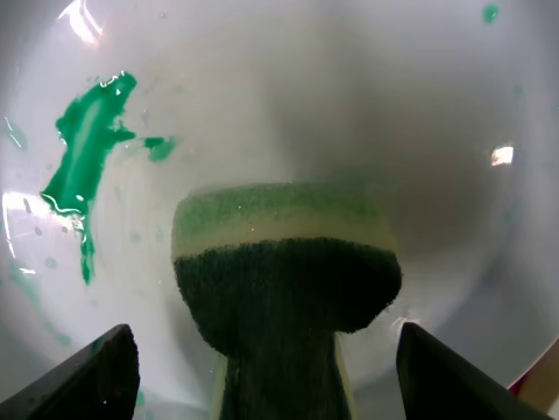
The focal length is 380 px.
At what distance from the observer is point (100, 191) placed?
0.335ft

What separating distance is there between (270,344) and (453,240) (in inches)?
2.94

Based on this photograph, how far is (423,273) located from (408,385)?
0.156 feet

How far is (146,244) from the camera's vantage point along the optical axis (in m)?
0.110

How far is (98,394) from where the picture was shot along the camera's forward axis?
0.074 m

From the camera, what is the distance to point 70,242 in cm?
10.6

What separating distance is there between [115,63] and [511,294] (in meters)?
0.137

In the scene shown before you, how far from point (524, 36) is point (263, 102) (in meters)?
0.073

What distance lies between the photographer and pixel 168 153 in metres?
0.101

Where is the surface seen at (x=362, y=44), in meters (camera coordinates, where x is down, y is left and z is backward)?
(-0.043, -0.021, -0.098)

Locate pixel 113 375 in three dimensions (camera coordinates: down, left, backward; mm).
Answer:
(36, 36, -80)

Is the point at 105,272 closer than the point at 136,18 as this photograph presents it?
No

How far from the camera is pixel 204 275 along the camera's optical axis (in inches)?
3.06

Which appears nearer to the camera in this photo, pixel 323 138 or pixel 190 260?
pixel 190 260

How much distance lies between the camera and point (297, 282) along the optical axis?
0.080 meters

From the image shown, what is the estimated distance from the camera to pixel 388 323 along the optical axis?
0.444ft

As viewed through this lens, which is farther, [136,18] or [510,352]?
[510,352]

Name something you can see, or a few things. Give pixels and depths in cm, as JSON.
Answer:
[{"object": "green-and-yellow sponge", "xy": [285, 268], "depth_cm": 7.8}]
